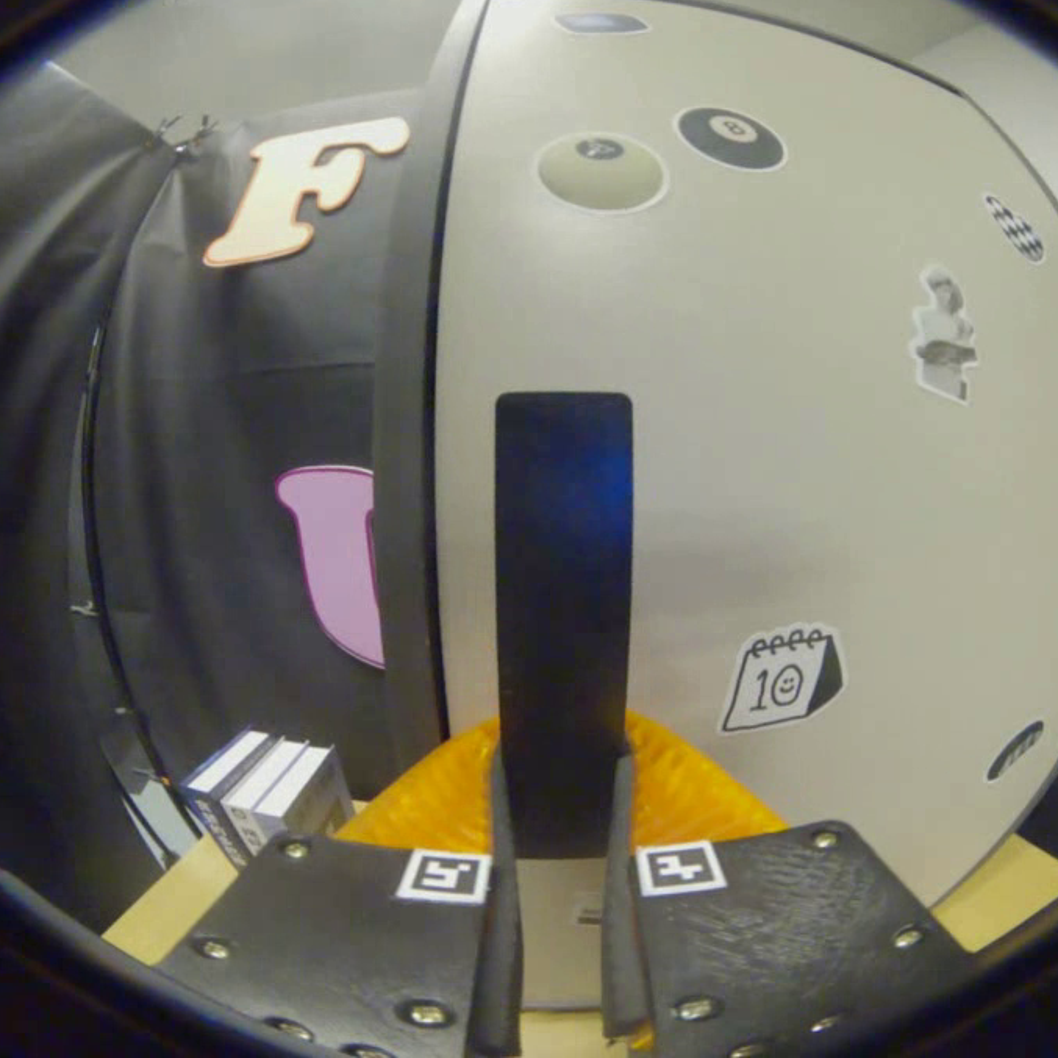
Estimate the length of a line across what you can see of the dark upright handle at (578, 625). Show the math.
Actual span ~ 2.9 cm
Edges: (496, 625), (630, 625)
Span in pixels = 630 - 496 = 134 px
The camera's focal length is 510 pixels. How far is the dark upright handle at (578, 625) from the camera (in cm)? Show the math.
Distance from the camera = focal length * actual span / span in pixels = 510 * 2.9 / 134 = 11.0 cm
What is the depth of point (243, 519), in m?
0.49
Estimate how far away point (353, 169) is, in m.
0.46
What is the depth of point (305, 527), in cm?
51.4
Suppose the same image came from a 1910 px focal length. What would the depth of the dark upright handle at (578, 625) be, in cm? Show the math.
Distance from the camera = focal length * actual span / span in pixels = 1910 * 2.9 / 134 = 41.3 cm
